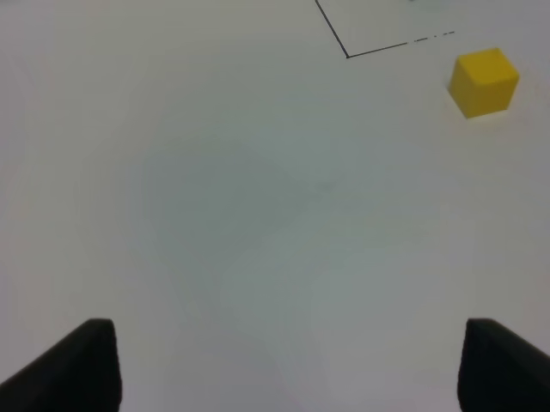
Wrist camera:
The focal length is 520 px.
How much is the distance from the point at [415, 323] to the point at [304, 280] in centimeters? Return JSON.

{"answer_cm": 6.4}

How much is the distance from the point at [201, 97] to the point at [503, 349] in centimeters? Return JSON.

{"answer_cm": 35.1}

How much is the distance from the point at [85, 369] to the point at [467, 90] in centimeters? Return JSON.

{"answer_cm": 34.4}

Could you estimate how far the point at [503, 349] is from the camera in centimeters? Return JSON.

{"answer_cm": 9.7}

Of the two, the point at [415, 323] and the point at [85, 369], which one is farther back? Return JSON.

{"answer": "point at [415, 323]"}

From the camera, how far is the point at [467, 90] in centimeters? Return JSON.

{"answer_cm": 37.3}

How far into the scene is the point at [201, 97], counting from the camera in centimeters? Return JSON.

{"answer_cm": 41.5}

